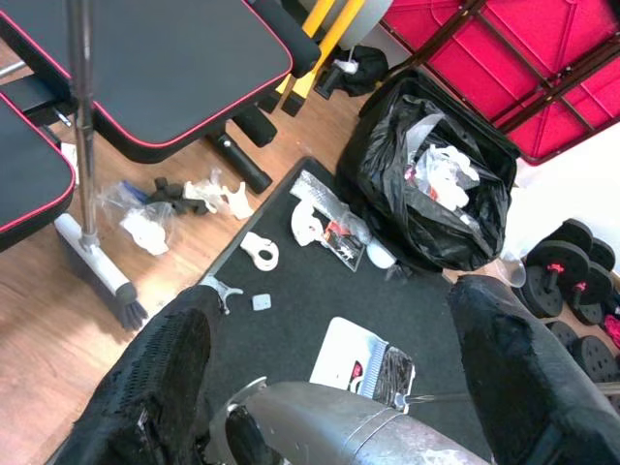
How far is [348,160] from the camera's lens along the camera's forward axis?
1.044 metres

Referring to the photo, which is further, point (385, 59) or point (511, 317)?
point (385, 59)

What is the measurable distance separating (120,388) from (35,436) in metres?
0.704

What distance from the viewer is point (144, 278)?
0.752 metres

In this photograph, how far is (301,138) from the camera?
1123mm

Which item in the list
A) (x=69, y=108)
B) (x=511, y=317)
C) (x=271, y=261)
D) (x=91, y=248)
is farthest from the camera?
(x=271, y=261)

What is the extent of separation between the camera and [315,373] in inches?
33.44

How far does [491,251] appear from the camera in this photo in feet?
3.352

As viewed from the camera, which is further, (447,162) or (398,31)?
(398,31)

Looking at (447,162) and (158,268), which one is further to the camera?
(447,162)

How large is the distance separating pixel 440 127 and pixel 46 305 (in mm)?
992

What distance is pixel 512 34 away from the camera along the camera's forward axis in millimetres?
1126

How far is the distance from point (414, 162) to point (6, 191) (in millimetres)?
948

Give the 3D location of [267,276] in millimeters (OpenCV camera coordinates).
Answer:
(-105, 102, 883)

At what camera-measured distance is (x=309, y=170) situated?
1073 millimetres

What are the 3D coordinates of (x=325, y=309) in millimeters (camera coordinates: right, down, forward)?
(27, 185, 928)

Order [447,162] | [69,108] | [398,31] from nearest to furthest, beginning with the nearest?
[69,108]
[447,162]
[398,31]

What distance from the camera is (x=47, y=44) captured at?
1.286 feet

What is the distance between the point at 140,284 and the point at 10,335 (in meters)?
0.207

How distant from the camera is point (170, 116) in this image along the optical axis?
409mm

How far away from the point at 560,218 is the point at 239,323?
1.123m

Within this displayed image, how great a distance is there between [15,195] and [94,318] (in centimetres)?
44.1

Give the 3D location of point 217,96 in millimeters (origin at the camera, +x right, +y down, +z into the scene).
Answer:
(-111, -154, 448)
